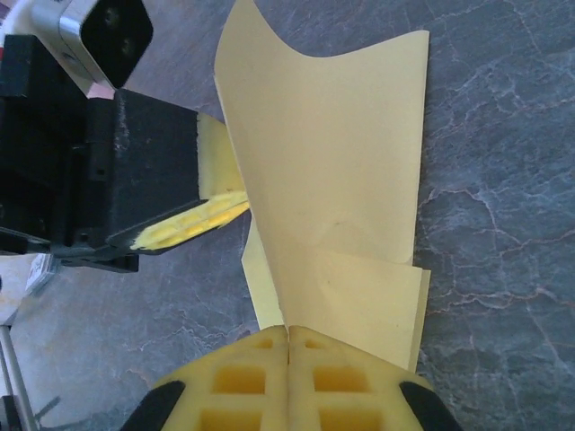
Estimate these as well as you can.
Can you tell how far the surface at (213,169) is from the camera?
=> 132 millimeters
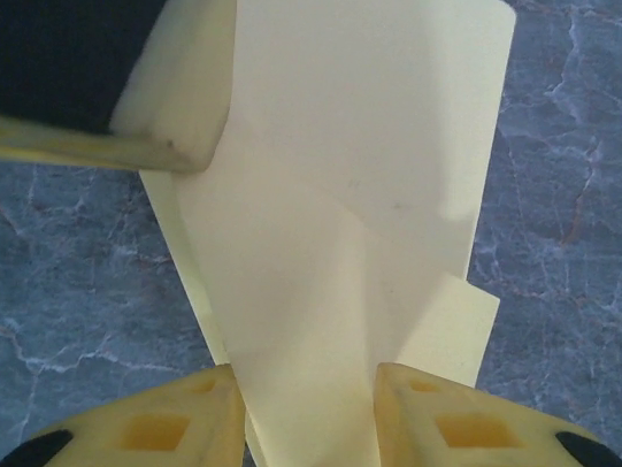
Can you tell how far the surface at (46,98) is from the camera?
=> 43 millimeters
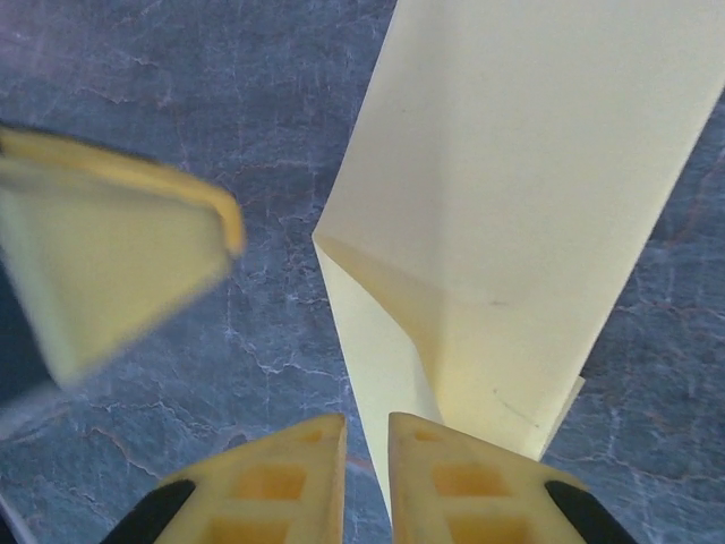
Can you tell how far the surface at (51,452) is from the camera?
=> 279 millimeters
